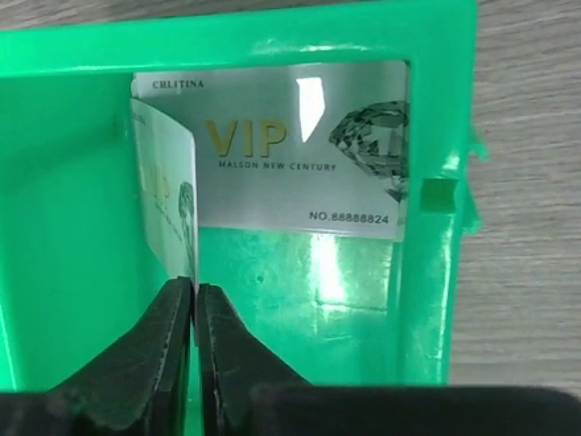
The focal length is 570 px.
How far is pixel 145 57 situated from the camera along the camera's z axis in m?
0.115

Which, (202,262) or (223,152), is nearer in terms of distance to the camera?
(223,152)

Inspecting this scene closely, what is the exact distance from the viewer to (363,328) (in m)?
0.206

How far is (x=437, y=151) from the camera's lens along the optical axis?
0.111m

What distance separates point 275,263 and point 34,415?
173 mm

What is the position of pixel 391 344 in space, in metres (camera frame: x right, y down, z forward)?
(0.034, 0.044, 0.205)

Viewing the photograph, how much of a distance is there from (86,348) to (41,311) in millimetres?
28

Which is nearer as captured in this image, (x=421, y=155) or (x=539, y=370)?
(x=421, y=155)

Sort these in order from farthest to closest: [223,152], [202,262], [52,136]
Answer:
[202,262], [223,152], [52,136]

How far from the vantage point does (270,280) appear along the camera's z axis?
20.7cm

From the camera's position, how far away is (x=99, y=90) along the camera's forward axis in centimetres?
17.8

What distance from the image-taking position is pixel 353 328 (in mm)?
207

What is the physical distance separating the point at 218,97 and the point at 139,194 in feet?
0.157

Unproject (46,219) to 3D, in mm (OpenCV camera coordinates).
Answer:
(-70, 0, 155)

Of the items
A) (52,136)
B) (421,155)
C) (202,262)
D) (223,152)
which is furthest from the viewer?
(202,262)

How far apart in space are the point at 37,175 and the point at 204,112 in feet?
0.194

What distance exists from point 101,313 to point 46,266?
0.035 m

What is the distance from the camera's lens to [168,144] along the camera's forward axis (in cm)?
17.3

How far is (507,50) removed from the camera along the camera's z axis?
0.579 feet

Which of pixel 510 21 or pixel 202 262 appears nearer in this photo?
pixel 510 21

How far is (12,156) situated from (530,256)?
159mm

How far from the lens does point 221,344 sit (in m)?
0.097

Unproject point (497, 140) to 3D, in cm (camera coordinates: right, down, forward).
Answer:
(6.1, -2.3, 18.4)
